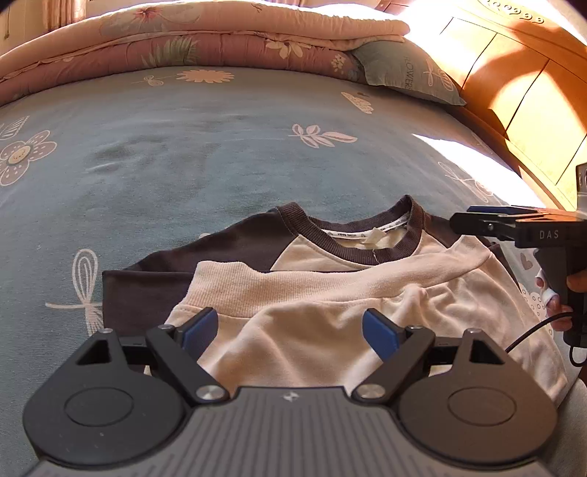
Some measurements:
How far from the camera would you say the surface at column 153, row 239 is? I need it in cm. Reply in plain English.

The z-distance from the camera to the surface at column 153, row 239 is 23.1 cm.

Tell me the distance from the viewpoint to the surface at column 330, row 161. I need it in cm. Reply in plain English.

The distance between the lens and the surface at column 330, row 161 is 38.0 cm.

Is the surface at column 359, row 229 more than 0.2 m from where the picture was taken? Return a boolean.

true

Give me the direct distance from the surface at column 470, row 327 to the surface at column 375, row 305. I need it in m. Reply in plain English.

The segment joining the surface at column 470, row 327 and the surface at column 375, row 305 has a length of 0.107 m.

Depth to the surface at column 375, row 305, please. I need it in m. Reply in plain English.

The range from the camera to the surface at column 375, row 305 is 0.197 m.

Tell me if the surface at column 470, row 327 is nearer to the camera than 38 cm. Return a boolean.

true

